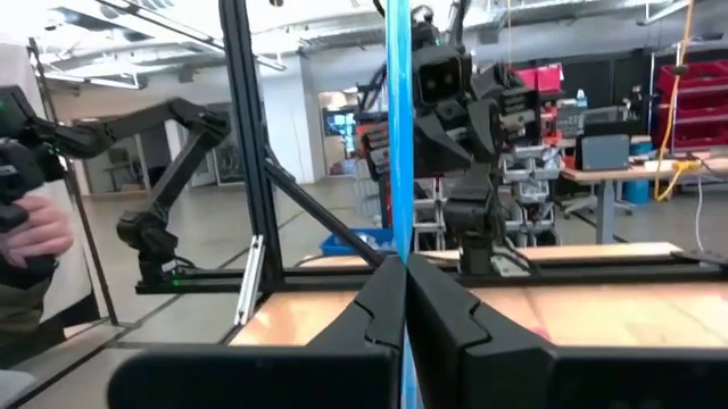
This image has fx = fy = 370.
The distance from the camera to the surface at x=288, y=180 is 2.0 feet.
Of the surface at x=688, y=99 and the surface at x=565, y=149, the one farther from the camera is the surface at x=688, y=99.
Of the surface at x=156, y=203 and the surface at x=447, y=49, the one nearer the lens is the surface at x=447, y=49.
Looking at the surface at x=667, y=81 and the surface at x=692, y=156, what sits nearer the lens is the surface at x=692, y=156.
From the surface at x=447, y=49 to the surface at x=667, y=81 it is 15.0 feet.
